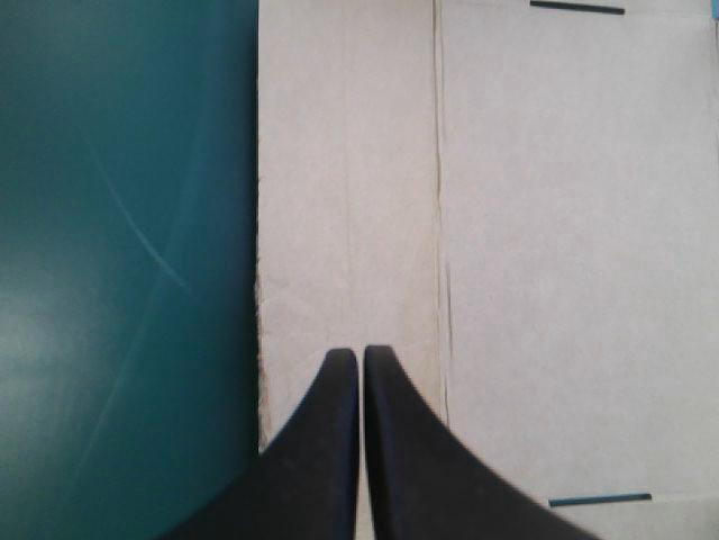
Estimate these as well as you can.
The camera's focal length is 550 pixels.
(1) Tell me the distance from the camera to the box at column 539, row 248.
Solution: Approximately 0.306m
(2) Determine the distance from the surface at column 379, row 100 to the surface at column 249, row 127.
Solution: Approximately 0.070m
(3) What depth does the camera see the smooth teal-green table cover at column 114, row 281 at?
Solution: Approximately 0.266m
(4) Does the camera see the surface at column 379, row 100 from a shorter distance than the surface at column 337, row 421? (Y/N)
Solution: N
